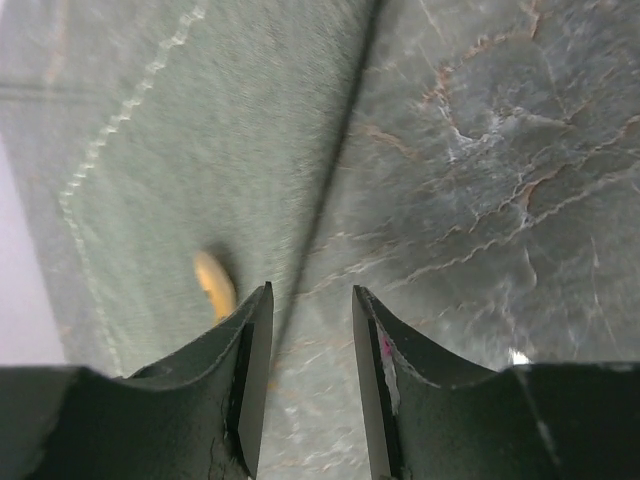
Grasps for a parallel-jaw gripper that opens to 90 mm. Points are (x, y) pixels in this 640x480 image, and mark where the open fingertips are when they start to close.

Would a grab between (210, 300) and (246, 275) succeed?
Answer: Yes

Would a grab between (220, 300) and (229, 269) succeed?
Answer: No

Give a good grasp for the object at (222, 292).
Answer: [[196, 243], [252, 317]]

